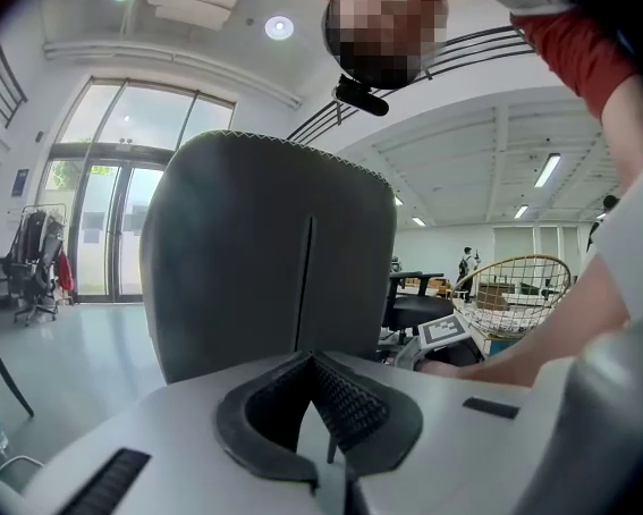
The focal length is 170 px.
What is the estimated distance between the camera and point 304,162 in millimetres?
187

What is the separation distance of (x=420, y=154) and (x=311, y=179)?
343.9 centimetres

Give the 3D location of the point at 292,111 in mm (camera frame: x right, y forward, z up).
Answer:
(-718, 3778, 3907)

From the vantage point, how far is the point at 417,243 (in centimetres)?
638.5

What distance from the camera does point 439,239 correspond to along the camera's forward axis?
5870 millimetres

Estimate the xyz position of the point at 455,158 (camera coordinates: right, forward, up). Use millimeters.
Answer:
(2432, 2470, 1799)

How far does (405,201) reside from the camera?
4.565 metres

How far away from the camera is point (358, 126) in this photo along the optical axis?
2107mm

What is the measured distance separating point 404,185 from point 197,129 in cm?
466.0

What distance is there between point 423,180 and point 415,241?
3.458 m

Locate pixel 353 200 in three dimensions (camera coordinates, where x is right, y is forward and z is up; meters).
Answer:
(0.042, 0.218, 0.075)

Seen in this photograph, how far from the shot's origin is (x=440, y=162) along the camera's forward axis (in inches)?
106.35

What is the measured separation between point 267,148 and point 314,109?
14.176ft

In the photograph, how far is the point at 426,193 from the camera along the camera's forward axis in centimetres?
406.7

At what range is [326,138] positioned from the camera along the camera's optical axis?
2.564 m

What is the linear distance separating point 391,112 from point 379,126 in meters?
0.240

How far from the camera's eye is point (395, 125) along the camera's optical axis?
175.6 centimetres
